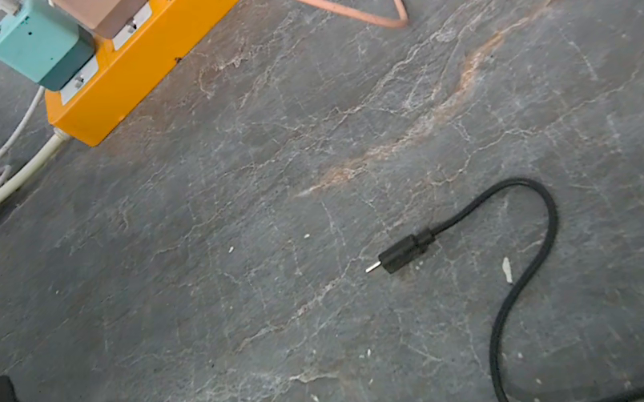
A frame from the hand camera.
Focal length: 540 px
Operator: From where the camera stands, is the spot at 465,199 or the spot at 311,177 closer?
[A] the spot at 311,177
[B] the spot at 465,199
Robot: [B]
Operator: Find which of the spot at 243,170 and the small plug at 396,261 lies farther from the camera.
[A] the spot at 243,170
[B] the small plug at 396,261
Robot: [A]
Operator: How far away from the viewer does the spot at 341,395 sit?
[A] 0.217 meters
[B] 0.394 meters
Robot: [A]
Operator: Distance between the small plug at 396,261 and the spot at 311,177 please
[A] 0.046 meters
[B] 0.029 meters
[C] 0.072 meters
Robot: [C]
Operator: the camera and the spot at 386,349 more than 0.09 meters apart?
[A] Yes
[B] No
Robot: [A]
